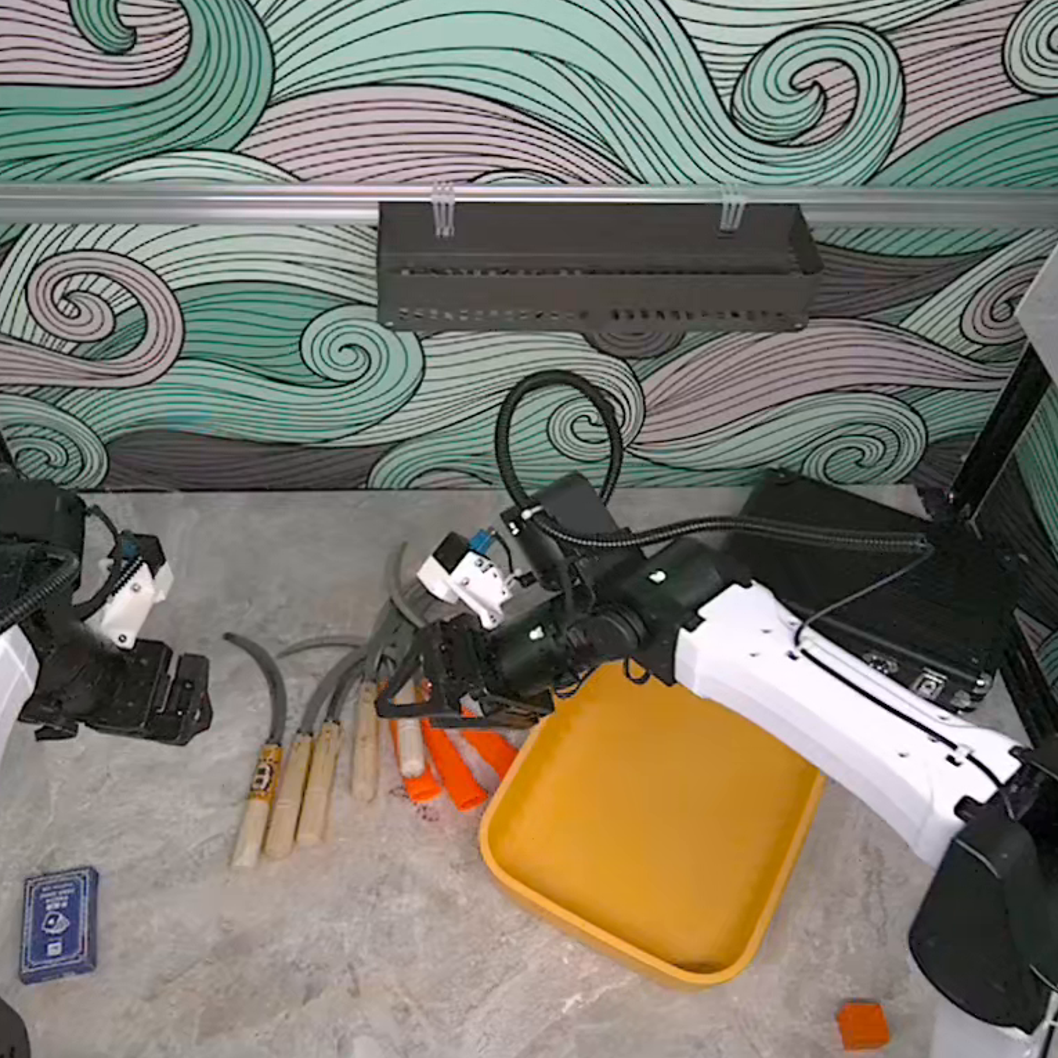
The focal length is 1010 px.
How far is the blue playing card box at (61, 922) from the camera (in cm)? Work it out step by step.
Opposite edges: (61, 867), (61, 978)
Real size ≈ 9.4 cm
Size in the image = 978 - 867 = 111 px
Distance from the camera = focal length × real size / size in the image = 1010 × 9.4 / 111 = 85.5 cm
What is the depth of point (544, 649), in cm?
69.1
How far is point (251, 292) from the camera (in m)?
1.074
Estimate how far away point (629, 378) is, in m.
1.159
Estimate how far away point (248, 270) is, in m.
1.055
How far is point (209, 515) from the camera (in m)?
1.225
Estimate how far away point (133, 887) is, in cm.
91.8
